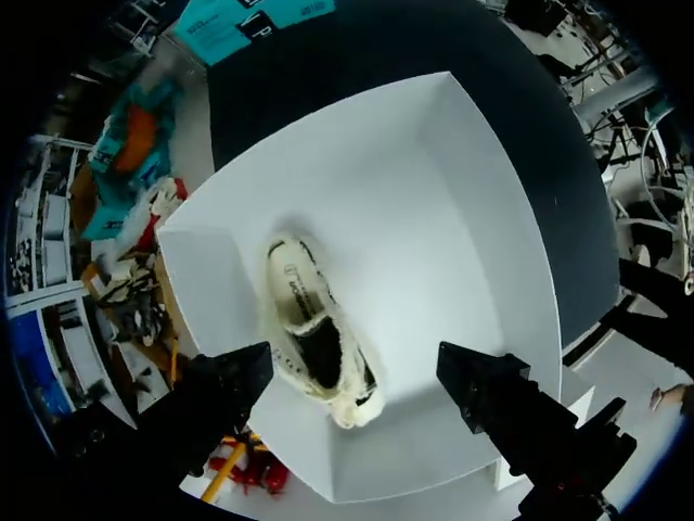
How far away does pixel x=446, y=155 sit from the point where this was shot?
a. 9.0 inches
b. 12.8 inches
a

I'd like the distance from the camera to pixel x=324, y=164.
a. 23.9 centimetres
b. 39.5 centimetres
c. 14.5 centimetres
a

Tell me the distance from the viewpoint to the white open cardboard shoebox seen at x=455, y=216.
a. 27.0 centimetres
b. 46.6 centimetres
a

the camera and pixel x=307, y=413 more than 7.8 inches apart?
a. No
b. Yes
b

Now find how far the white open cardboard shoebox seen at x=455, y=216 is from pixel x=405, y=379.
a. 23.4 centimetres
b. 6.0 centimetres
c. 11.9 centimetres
a

